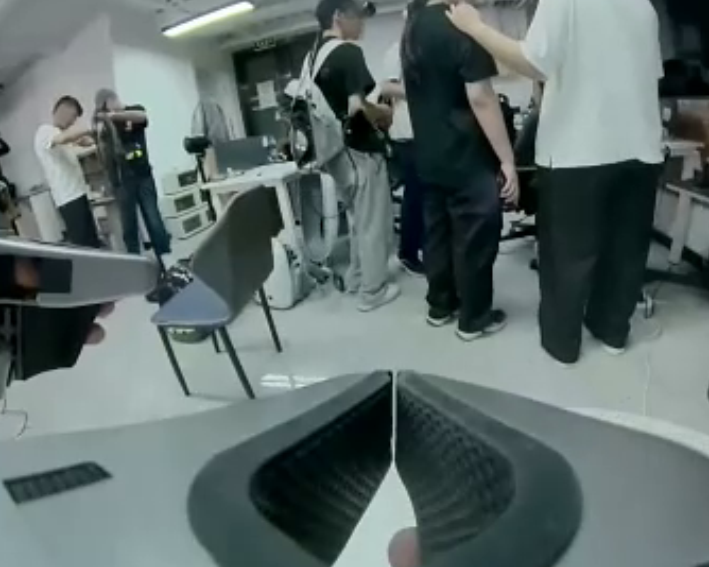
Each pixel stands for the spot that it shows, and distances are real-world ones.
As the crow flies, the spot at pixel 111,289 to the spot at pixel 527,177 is 2018 mm.
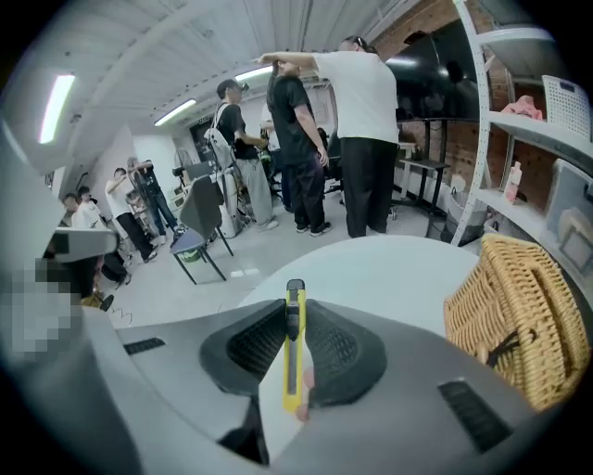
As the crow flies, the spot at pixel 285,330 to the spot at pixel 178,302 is 1550 mm.
